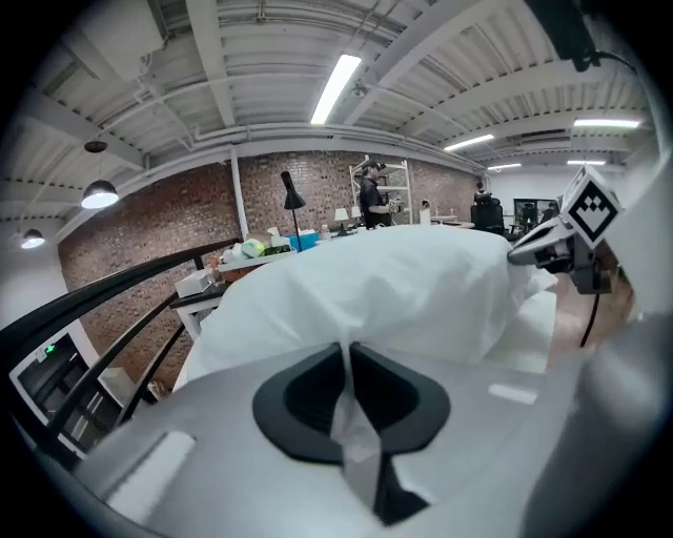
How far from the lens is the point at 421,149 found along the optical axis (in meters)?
3.282

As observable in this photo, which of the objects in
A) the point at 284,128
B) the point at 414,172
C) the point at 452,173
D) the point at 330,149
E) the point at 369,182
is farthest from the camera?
the point at 452,173

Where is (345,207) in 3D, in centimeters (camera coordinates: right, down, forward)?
(9.8, -116.7, 308.4)

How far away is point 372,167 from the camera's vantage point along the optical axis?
5.456ft

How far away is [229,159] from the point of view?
2089 millimetres

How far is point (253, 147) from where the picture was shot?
218.8 cm

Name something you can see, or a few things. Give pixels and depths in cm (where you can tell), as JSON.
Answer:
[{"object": "person", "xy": [370, 200], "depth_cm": 172.4}, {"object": "pillow", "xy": [400, 284]}]

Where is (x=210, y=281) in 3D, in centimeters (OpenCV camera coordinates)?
(-71.9, 8.7, 73.9)

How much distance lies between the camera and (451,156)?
352.5cm

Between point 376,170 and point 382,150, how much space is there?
6.912ft

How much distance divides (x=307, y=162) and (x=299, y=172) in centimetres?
27.1

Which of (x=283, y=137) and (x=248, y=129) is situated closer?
(x=248, y=129)

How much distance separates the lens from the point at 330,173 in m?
2.839

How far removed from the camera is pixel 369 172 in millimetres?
1688

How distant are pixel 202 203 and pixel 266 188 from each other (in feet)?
3.782

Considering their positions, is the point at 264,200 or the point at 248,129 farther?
the point at 264,200

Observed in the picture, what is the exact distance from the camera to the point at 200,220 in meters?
2.141

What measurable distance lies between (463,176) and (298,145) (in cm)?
556.4
